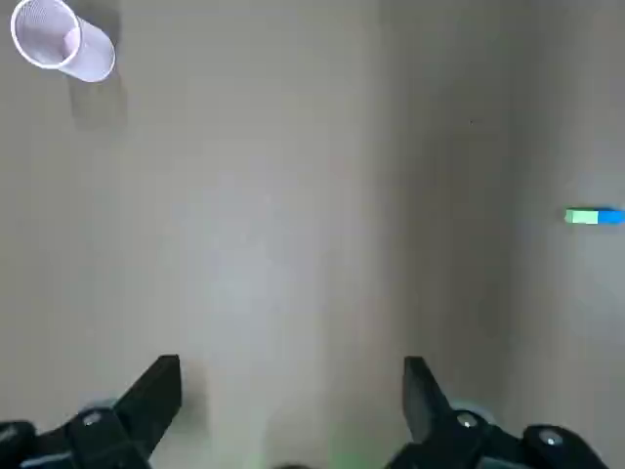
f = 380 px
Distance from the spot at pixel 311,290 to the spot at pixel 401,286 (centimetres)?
Around 15.6 cm.
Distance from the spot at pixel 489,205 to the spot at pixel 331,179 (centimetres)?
Around 26.5 cm.
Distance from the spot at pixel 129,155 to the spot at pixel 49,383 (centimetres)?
Around 45.4 cm.
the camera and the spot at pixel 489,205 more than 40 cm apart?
Yes.
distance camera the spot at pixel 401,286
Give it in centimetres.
Estimated at 65.0 cm.
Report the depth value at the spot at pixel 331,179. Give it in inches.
Around 24.5 in.
